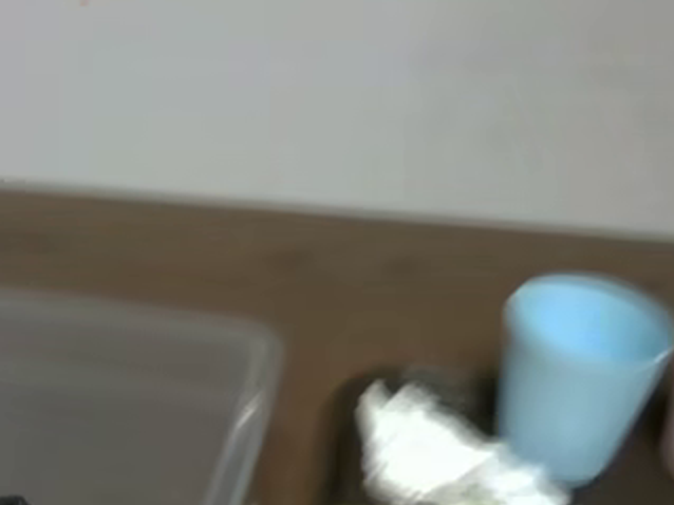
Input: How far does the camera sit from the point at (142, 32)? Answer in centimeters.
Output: 56.2 cm.
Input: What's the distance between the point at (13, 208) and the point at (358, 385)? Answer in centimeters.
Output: 35.6 cm.
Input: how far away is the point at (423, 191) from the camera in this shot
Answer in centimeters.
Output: 61.4 cm.
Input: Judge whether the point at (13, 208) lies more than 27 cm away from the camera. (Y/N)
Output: Y.
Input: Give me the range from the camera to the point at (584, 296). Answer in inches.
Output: 13.7 in.
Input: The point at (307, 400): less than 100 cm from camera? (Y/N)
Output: Y.
